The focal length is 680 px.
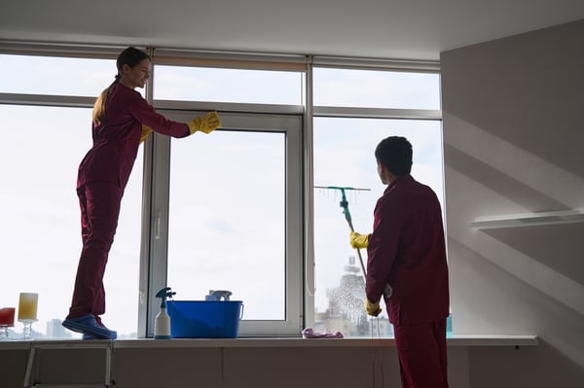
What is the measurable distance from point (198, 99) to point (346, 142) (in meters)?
0.89

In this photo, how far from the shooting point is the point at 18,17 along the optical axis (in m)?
3.39

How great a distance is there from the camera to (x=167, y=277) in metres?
3.63

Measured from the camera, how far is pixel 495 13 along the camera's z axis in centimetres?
341

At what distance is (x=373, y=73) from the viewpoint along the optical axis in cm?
402

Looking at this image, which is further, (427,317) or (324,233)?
(324,233)

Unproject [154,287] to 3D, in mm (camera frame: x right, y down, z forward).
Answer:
(-734, 498, 3600)

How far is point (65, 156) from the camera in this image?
3652 mm

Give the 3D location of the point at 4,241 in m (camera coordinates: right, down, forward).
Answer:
(-1.52, 0.25, 3.56)

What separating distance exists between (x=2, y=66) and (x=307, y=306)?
83.8 inches

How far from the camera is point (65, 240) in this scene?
3582 mm

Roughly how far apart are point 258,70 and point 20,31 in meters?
1.29

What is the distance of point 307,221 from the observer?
3.74 m

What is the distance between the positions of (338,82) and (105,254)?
1.68 meters

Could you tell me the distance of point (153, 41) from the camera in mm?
3707

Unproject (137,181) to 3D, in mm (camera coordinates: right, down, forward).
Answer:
(-843, -69, 3688)

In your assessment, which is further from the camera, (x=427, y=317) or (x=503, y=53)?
(x=503, y=53)

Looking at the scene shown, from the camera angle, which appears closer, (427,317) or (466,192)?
(427,317)

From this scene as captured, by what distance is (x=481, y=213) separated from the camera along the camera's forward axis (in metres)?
3.67

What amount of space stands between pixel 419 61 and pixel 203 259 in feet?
5.61

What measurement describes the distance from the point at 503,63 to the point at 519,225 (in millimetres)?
908
